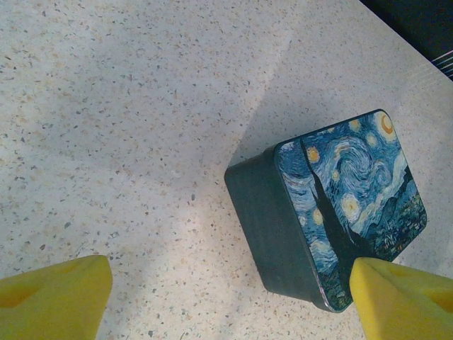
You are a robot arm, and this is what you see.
Question: How far past the fingertips, in the pointing direction, is the tin box located at 340,212 in metres? Roughly is fine. Tell me briefly.
Answer: 0.11 m ahead.

Question: In this wrist-cam shot, is the tin box located at 340,212 on the left or the right side of the fingers? Tell me briefly.
Answer: My answer: right.

